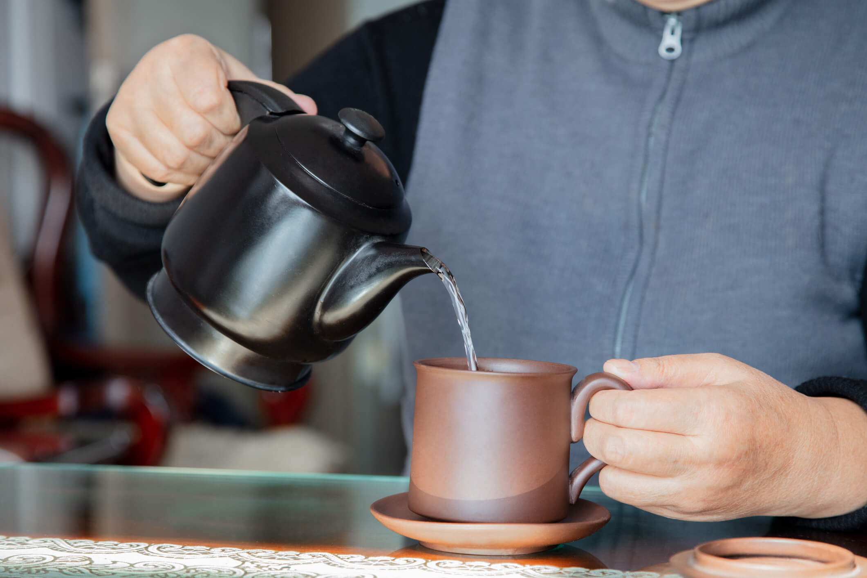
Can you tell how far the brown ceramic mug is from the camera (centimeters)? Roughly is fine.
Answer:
around 60 cm
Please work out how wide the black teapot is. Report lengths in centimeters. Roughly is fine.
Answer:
around 15 cm
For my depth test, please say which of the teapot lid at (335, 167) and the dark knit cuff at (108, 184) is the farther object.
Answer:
the dark knit cuff
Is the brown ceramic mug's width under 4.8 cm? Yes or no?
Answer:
no
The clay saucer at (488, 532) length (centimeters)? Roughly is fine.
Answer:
around 11 cm
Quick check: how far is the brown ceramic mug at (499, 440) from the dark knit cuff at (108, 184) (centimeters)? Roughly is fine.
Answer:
around 34 cm
